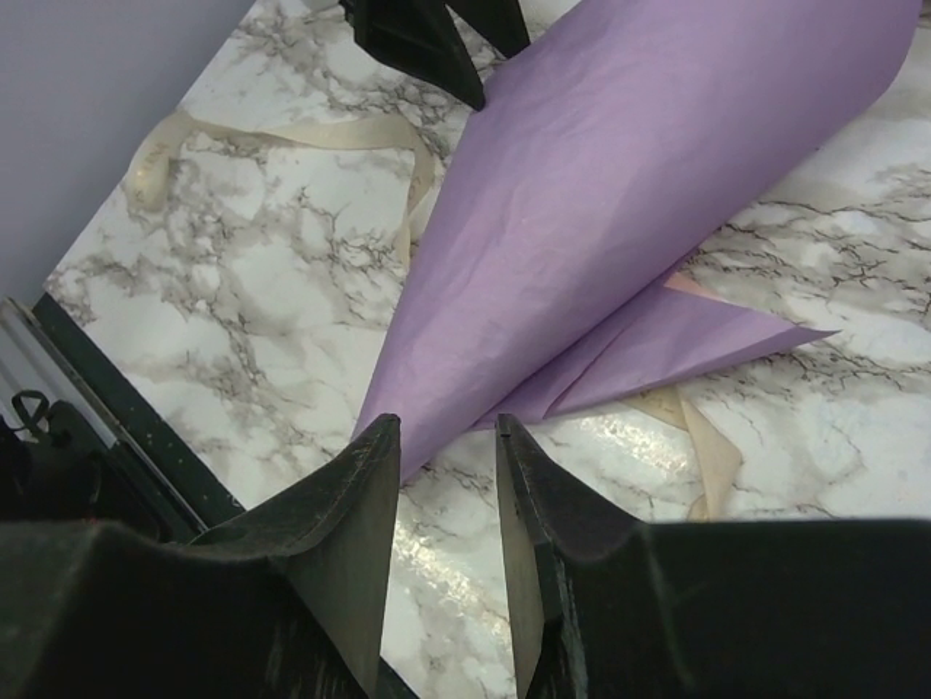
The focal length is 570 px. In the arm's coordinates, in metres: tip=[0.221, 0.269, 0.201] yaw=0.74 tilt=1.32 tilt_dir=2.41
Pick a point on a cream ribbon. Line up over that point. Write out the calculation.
Cream ribbon: at (719, 459)
Spot straight below the gripper: (588, 520)
Offset right in the picture ≈ 0.070 m
Offset up in the picture ≈ 0.025 m
Picture right, in the arm's axes = (cos(yaw), sin(yaw)) = (cos(0.74), sin(0.74)) = (0.738, 0.674)
Picture up, in the arm's axes = (-sin(yaw), cos(yaw)) = (-0.674, 0.738)
Move = offset right · picture right + offset up · picture up = 0.070 · (0.738, 0.674) + 0.025 · (-0.674, 0.738) = (0.035, 0.066) m
New position = tip + move = (0.221, 0.269) + (0.035, 0.066) = (0.256, 0.335) m
Distance to move = √(0.035² + 0.066²) = 0.075 m
Lined up before the move (within 0.02 m)? 0.075 ≥ 0.02, so no
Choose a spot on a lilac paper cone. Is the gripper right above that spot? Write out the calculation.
Lilac paper cone: at (650, 115)
Spot straight below the gripper: (588, 520)
Offset right in the picture ≈ 0.067 m
Offset up in the picture ≈ 0.171 m
Picture right, in the arm's axes = (cos(yaw), sin(yaw)) = (cos(0.74), sin(0.74)) = (0.738, 0.674)
Picture up, in the arm's axes = (-sin(yaw), cos(yaw)) = (-0.674, 0.738)
Move = offset right · picture right + offset up · picture up = 0.067 · (0.738, 0.674) + 0.171 · (-0.674, 0.738) = (-0.066, 0.171) m
New position = tip + move = (0.221, 0.269) + (-0.066, 0.171) = (0.155, 0.440) m
Distance to move = √((-0.066)² + 0.171²) = 0.183 m
Lined up (within 0.02 m)? 0.183 ≥ 0.02, so no
